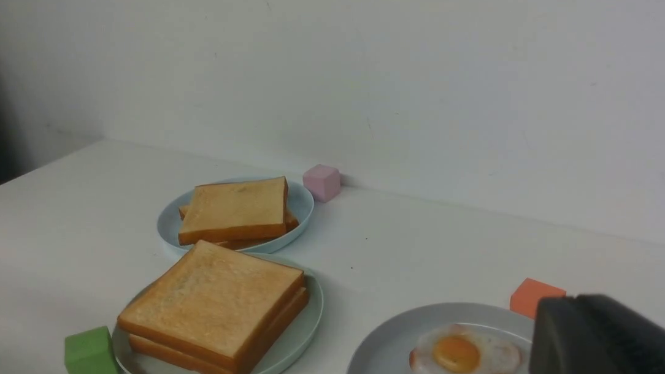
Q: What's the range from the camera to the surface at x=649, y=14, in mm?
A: 495 millimetres
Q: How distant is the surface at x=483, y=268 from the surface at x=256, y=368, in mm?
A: 248 millimetres
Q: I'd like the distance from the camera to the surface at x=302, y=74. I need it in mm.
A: 717 millimetres
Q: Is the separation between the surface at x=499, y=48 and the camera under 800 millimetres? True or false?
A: true
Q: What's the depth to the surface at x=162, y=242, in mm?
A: 637 millimetres
